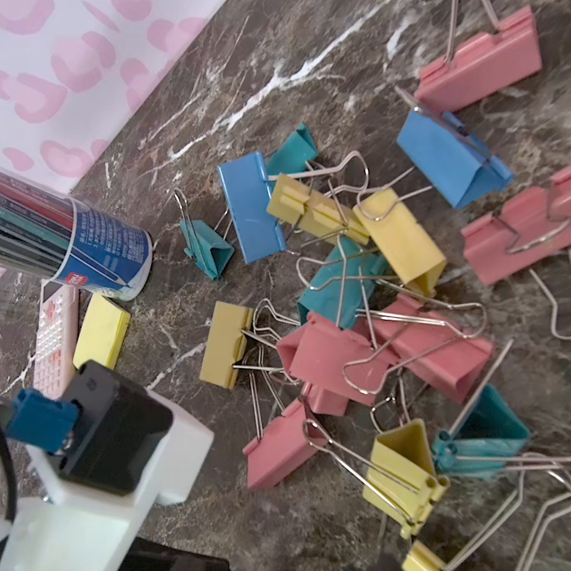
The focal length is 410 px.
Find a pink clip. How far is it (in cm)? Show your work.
Pixel: (539, 222)
Edges: (523, 192), (555, 252)
Apparent size = √((555 − 523)² + (252 − 192)²) = 68 px
Actual size ≈ 2.6 cm
Distance = focal length × actual size / apparent size = 410 × 2.6 / 68 = 15.7 cm
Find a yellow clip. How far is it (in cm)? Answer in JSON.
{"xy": [231, 317], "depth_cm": 27.0}
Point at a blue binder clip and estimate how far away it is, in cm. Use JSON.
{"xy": [243, 172], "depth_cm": 22.6}
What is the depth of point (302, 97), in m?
0.281
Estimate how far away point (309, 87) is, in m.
0.278
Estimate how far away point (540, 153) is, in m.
0.179
